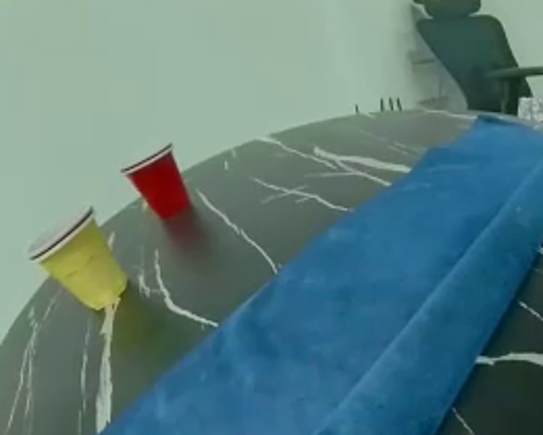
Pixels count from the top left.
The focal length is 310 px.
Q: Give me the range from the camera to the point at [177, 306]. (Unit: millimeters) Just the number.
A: 256
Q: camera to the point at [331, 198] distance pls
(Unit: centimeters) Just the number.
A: 32
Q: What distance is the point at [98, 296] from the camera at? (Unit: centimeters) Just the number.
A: 30
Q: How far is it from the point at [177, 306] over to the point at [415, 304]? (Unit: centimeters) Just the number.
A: 19
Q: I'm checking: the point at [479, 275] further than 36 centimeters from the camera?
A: nope
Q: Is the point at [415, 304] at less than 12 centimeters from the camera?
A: nope
